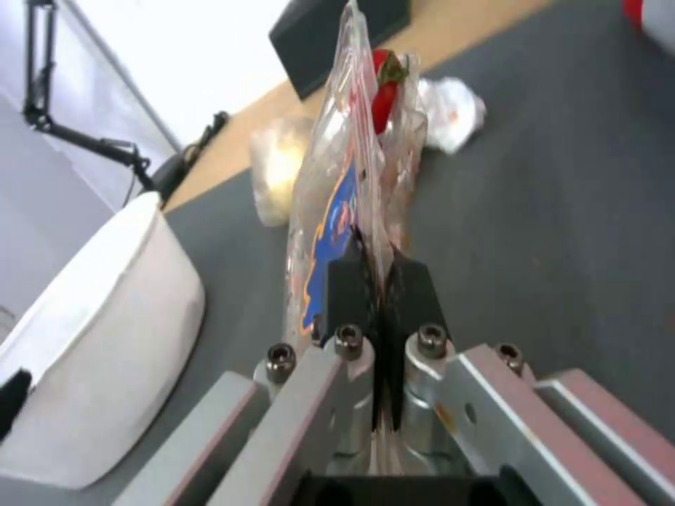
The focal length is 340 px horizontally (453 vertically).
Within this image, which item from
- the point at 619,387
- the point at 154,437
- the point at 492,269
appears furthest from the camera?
the point at 154,437

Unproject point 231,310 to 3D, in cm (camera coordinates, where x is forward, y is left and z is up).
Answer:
(34.8, 10.9, -4.4)

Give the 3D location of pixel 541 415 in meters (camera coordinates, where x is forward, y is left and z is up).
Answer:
(0.069, -0.041, -0.025)

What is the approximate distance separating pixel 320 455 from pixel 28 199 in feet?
3.913

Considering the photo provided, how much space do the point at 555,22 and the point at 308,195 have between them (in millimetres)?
268

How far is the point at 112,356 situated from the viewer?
0.267 m

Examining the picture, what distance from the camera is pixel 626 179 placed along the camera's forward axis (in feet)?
0.600

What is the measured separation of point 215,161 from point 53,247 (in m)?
0.589

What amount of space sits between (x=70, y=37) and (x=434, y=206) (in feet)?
3.114

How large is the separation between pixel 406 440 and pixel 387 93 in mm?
114

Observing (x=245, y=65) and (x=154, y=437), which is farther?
(x=245, y=65)

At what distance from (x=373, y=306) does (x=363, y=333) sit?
11 mm

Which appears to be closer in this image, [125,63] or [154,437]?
[154,437]

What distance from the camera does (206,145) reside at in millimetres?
819

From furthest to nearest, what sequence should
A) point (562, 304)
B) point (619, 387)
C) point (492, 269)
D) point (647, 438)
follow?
point (492, 269) → point (562, 304) → point (619, 387) → point (647, 438)

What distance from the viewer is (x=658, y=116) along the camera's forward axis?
0.194 metres

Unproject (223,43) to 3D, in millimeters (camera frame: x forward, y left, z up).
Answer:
(743, 252, 343)

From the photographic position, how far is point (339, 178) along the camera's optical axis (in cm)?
16.5

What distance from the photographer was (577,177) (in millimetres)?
200

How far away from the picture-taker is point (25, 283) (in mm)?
844

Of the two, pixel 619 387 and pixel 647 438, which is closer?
pixel 647 438

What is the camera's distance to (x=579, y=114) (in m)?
0.225

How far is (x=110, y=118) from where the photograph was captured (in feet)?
2.983
